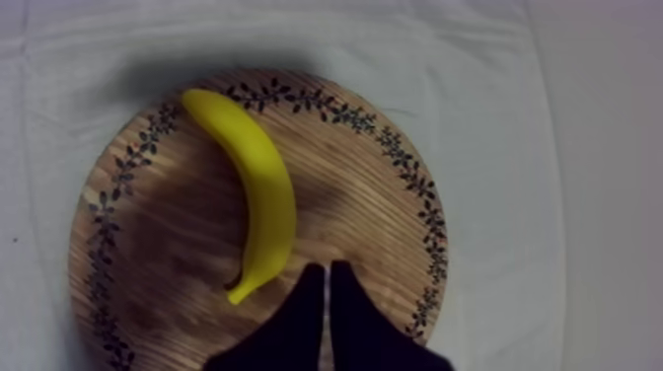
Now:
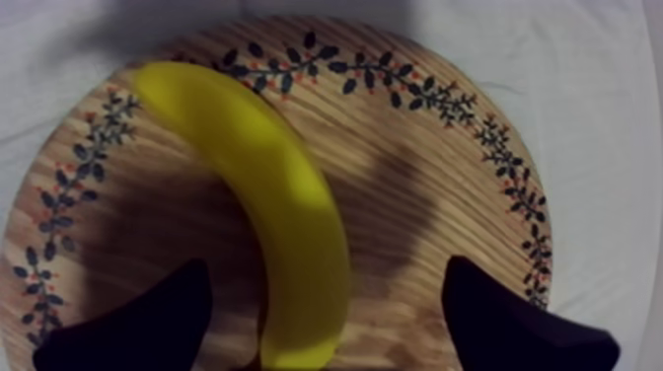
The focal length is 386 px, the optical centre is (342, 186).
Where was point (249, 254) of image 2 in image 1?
[237, 204]
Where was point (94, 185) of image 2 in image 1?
[149, 156]
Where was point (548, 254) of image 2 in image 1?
[441, 222]
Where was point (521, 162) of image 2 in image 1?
[411, 157]
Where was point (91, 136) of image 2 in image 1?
[150, 128]
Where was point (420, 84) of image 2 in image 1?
[339, 108]
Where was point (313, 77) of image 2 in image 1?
[276, 103]
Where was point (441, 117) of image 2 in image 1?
[352, 128]
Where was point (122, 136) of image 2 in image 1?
[169, 129]
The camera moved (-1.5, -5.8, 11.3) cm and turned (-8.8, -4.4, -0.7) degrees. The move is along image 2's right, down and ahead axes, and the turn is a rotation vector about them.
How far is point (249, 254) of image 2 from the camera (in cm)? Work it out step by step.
Match in image 1: (237, 204)
Lens distortion: small
Corrected for the turn = (237, 204) rotated by (8.8, 4.4, 0.7) degrees = (268, 144)
Disparity in y = 144 - 254 = -110 px
Pixels from centre = 144 - 186 = -42 px
Depth = (focal length × move down - pixels from centre × move ahead) / disparity = (386 × (-5.8) - (-42) × 11.3) / (-110) = (-2238.8 - (-474.6)) / (-110) = -1764.2 / (-110) = 16.0 cm
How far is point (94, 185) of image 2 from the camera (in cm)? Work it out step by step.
Match in image 1: (149, 156)
Lens distortion: too large to triangulate
Estimated depth ≈ 12.8 cm
